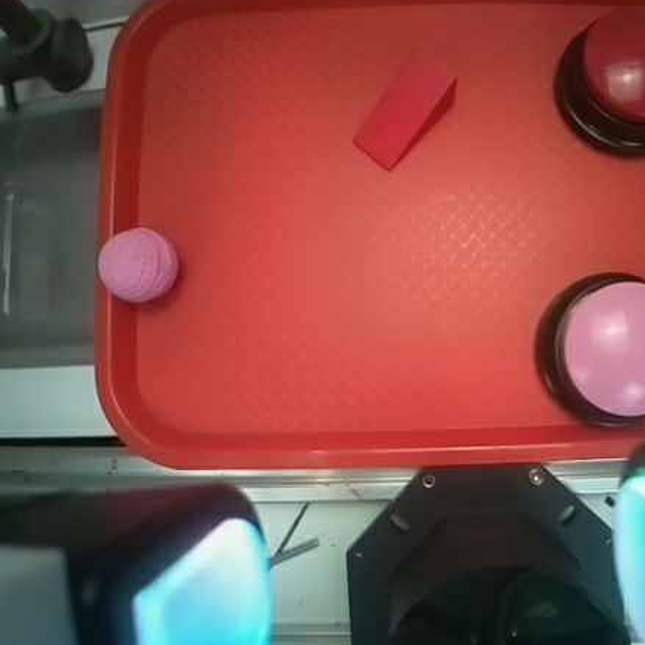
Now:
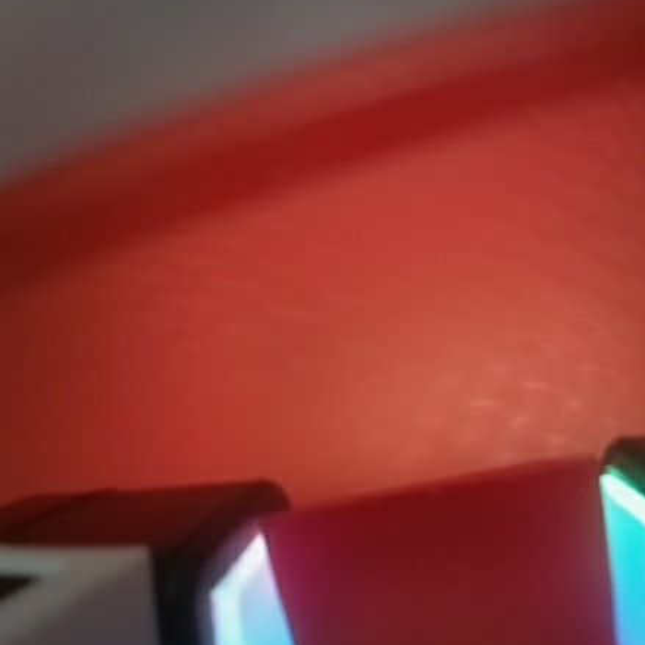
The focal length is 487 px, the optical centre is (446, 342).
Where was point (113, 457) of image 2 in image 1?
[272, 72]
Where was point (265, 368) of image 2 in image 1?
[334, 57]
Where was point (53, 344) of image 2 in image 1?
[259, 28]
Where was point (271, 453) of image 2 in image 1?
[328, 85]
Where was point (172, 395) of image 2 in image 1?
[299, 57]
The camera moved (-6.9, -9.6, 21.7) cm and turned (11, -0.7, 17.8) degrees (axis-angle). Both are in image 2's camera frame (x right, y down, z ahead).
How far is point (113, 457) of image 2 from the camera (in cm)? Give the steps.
Match in image 1: (272, 72)
Lens distortion: too large to triangulate
Estimated depth ≈ 10.4 cm
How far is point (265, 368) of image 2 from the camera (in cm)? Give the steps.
Match in image 1: (334, 57)
Lens distortion: too large to triangulate
Estimated depth ≈ 10.6 cm
